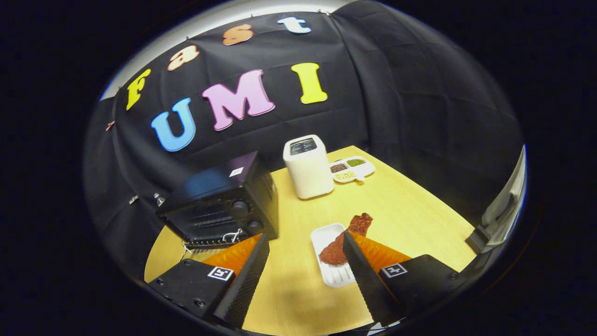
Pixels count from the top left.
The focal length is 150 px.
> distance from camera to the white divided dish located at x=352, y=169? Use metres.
0.511
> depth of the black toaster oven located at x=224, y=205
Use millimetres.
269
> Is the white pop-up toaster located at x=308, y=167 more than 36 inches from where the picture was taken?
Nope.
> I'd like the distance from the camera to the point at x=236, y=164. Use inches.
15.5
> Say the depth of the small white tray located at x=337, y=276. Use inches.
7.8
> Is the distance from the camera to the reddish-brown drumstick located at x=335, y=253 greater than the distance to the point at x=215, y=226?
Nope.
